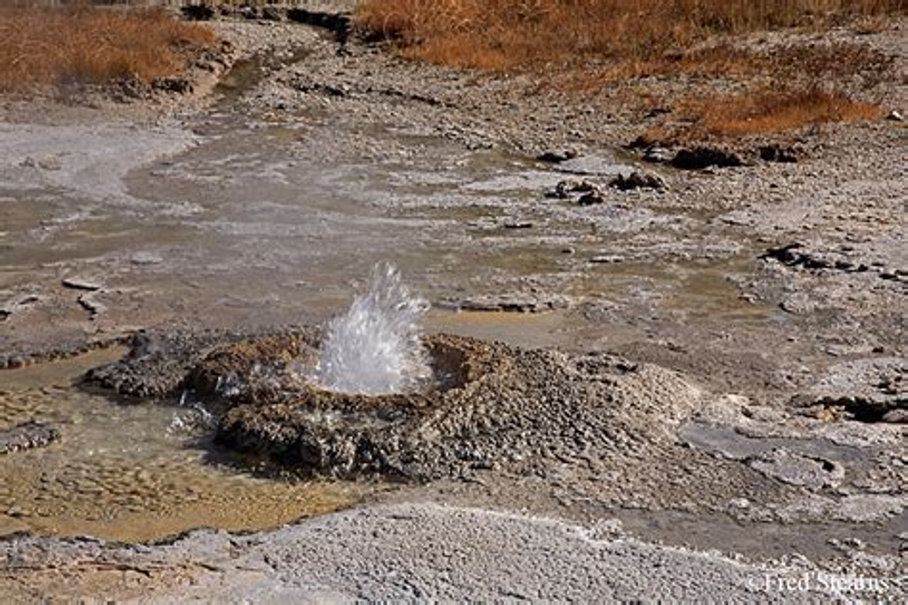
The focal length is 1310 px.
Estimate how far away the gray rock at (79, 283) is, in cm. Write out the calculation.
Edge pixels: (61, 281), (102, 288)
Real size ≈ 23.4 cm
Size in the image = √((102 − 61)² + (288 − 281)²) = 42 px
Distance from the camera = focal length × real size / size in the image = 1310 × 23.4 / 42 = 729.9 cm
